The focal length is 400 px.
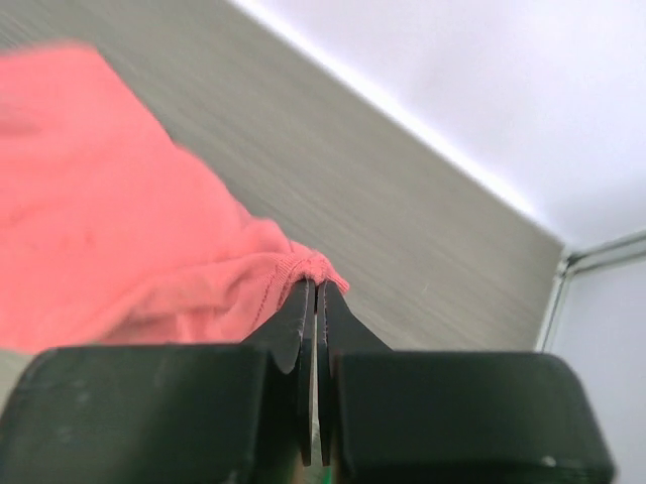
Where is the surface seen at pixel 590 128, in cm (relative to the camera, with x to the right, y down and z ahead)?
(32.3, -13.7, 47.3)

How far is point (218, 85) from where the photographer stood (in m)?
0.512

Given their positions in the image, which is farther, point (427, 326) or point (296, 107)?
point (296, 107)

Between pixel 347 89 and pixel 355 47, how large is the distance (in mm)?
56

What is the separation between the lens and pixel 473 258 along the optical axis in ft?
1.803

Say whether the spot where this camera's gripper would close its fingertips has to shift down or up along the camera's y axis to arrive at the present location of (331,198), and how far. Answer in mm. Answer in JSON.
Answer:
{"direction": "up", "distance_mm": 74}

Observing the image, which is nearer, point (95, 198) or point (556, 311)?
point (95, 198)

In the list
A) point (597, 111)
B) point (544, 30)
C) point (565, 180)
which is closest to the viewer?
point (544, 30)

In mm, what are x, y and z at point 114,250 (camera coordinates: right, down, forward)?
(-221, 9, 414)

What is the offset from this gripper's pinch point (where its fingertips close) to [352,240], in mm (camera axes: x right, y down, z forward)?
(38, -19, 352)

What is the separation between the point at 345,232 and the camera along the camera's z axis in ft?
1.645

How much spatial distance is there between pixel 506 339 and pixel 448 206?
197 millimetres

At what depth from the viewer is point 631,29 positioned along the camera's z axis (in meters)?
0.379

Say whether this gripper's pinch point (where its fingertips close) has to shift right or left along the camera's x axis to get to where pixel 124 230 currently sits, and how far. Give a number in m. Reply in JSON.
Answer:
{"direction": "left", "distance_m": 0.213}

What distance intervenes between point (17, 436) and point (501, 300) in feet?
1.904

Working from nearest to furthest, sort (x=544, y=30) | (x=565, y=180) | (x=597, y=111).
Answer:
(x=544, y=30)
(x=597, y=111)
(x=565, y=180)

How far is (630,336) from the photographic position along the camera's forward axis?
0.491 metres

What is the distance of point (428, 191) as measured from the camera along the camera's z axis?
56.2 centimetres

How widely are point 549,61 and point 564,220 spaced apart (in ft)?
0.866

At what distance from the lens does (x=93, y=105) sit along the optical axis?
0.459 meters

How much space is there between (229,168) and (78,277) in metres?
0.202

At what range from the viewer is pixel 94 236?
1.351ft

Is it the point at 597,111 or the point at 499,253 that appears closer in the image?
the point at 597,111

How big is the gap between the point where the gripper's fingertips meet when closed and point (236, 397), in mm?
116

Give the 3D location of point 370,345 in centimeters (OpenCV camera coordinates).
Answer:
(1.0, 2.2, 8.5)

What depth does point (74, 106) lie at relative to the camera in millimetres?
451

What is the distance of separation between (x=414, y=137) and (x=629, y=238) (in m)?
0.341
